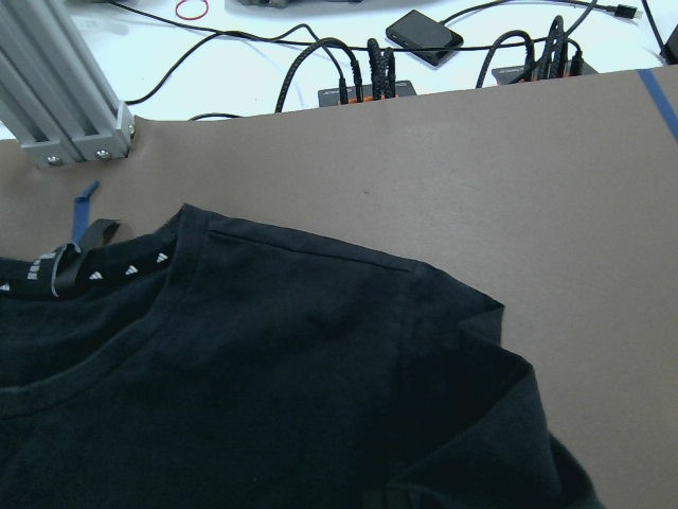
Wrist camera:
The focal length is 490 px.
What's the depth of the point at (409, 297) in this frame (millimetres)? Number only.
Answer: 274
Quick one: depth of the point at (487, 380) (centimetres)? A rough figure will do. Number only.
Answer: 24
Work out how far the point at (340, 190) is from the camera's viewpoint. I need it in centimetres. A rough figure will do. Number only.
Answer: 32
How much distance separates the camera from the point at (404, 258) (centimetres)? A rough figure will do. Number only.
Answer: 29
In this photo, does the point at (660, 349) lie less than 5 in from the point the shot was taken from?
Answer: no
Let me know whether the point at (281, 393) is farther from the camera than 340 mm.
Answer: no
